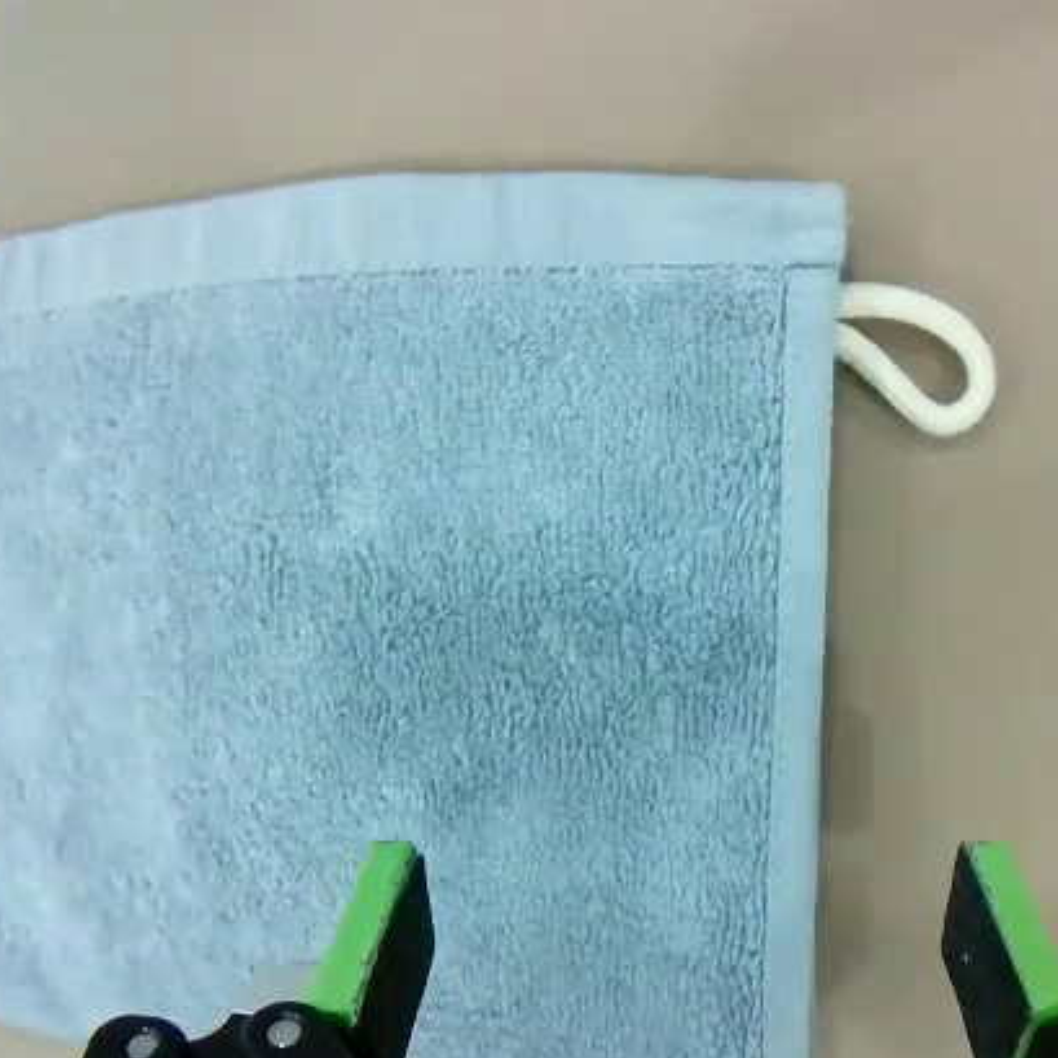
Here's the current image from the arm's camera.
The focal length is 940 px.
What size is the small white loop tag along its longest edge? Give it in cm. -> Roughly 3.1 cm
